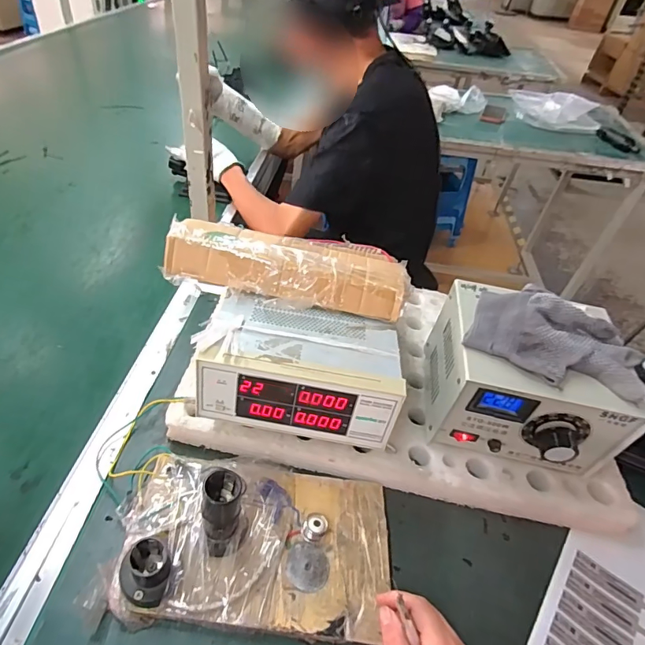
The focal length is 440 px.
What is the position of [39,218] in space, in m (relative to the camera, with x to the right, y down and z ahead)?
(-0.594, -0.216, 0.883)

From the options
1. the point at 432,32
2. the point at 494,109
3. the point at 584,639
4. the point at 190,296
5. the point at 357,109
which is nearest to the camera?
the point at 584,639

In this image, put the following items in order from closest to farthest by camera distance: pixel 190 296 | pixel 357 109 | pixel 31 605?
pixel 31 605, pixel 190 296, pixel 357 109

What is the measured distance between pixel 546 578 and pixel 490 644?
105mm

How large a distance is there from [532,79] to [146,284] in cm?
231.0

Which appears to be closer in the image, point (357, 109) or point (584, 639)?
point (584, 639)

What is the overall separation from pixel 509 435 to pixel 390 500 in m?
0.156

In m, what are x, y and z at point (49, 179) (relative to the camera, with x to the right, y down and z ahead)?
(-0.644, -0.333, 0.998)

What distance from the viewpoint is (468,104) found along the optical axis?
1656mm

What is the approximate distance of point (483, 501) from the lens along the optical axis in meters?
0.516

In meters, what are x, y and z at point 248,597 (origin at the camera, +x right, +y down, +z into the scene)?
(-0.072, 0.264, 0.402)

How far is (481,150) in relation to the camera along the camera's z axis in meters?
1.502

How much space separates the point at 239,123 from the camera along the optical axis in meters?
1.149

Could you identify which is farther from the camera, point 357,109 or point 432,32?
point 432,32

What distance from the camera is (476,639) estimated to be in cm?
42.8

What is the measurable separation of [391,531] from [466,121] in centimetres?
153.5

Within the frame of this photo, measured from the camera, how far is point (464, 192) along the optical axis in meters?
2.257

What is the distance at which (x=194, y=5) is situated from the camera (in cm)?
53.0

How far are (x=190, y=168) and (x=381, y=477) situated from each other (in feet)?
1.664

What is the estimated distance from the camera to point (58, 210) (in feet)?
2.989

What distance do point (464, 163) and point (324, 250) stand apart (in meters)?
1.882

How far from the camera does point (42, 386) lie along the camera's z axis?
0.588 meters

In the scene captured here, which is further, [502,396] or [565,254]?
[565,254]
